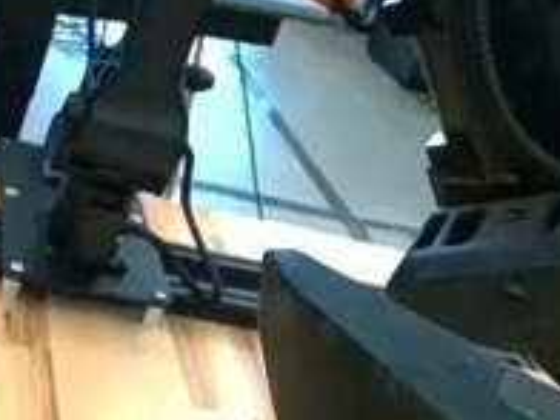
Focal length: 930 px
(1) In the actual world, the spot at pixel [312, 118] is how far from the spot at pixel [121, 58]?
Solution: My estimate is 330.6 cm.
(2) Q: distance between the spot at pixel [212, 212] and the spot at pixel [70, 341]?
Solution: Close to 27.7 cm.
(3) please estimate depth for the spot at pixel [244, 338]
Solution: Around 70.7 cm.
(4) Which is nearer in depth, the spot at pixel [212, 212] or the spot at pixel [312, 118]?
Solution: I'd say the spot at pixel [212, 212].
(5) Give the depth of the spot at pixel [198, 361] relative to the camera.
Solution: About 65.8 cm.
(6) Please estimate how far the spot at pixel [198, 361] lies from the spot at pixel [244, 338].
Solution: Estimated: 5.8 cm.
